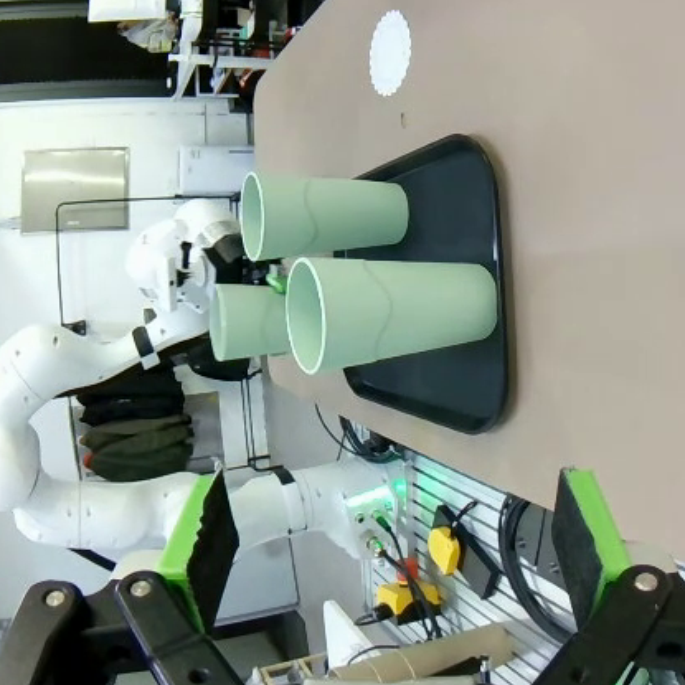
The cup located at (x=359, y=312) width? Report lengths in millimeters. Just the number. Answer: 71
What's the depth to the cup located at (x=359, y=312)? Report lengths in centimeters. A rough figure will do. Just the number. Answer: 42
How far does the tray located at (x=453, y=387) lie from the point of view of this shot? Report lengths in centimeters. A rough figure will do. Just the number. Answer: 56
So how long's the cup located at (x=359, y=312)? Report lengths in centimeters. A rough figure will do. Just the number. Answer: 17
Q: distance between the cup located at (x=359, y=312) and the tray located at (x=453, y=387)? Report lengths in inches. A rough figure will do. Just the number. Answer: 7
